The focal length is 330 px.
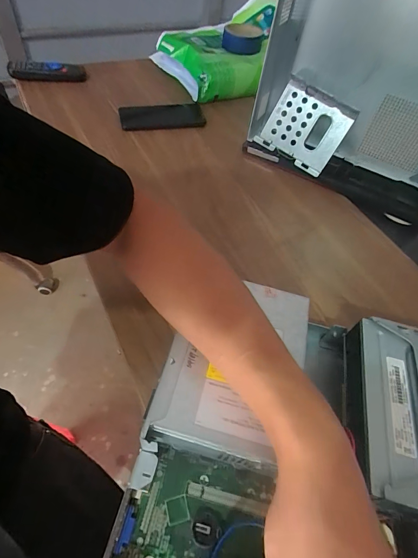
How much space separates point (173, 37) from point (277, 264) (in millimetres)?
652

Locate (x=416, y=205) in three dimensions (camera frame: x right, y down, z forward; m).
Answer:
(0.351, -0.125, 0.552)

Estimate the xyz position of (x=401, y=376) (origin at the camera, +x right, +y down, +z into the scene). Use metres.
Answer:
(0.164, 0.083, 0.277)

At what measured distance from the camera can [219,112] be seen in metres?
0.700

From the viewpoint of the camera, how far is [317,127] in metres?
0.594

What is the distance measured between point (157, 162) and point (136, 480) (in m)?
0.476

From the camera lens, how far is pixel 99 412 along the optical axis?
987mm

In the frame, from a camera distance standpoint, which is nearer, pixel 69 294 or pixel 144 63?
pixel 144 63

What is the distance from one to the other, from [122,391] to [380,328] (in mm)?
887

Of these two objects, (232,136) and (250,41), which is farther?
(250,41)

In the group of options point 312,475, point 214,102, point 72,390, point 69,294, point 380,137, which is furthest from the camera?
point 69,294

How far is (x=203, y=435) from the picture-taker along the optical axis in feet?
0.756

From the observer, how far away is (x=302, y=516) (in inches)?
6.62

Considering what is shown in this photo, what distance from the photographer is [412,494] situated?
0.222 meters

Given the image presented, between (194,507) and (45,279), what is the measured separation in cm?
111.7

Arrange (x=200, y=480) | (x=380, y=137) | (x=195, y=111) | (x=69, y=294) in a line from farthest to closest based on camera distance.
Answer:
(x=69, y=294) → (x=195, y=111) → (x=380, y=137) → (x=200, y=480)

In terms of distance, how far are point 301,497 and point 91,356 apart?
3.351 feet

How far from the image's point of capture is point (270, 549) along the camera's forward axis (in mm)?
172

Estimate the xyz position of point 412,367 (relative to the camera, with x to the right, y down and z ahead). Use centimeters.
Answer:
(17.8, 7.8, 28.5)

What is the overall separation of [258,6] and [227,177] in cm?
72.0

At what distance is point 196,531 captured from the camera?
25.8 centimetres

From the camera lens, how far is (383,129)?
56.4 cm

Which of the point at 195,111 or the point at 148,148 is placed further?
the point at 195,111
